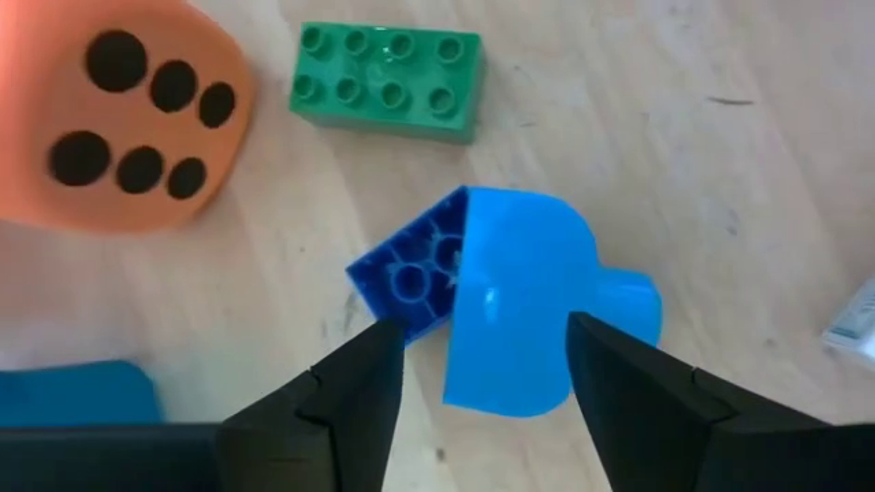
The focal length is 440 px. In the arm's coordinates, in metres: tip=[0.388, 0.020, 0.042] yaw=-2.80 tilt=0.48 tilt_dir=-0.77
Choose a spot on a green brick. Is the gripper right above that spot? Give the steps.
Green brick: pixel (387, 79)
Spot straight below the gripper: (486, 324)
Offset right in the image: about -0.033 m
Offset up in the image: about 0.077 m
Image right, in the arm's axes = (cos(yaw), sin(yaw)) = (cos(-2.80), sin(-2.80)) = (-0.942, -0.335)
Image up, in the arm's axes = (-sin(yaw), cos(yaw)) = (0.335, -0.942)
Move = offset right * image right + offset up * image up = -0.033 * (-0.942, -0.335) + 0.077 * (0.335, -0.942) = (0.057, -0.061) m
Goal = tip + move = (0.388, 0.020) + (0.057, -0.061) = (0.445, -0.041) m
Length of the move = sqrt(0.057^2 + (-0.061)^2) = 0.083 m
Lined up (within 0.02 m)? 0.083 >= 0.02, so no
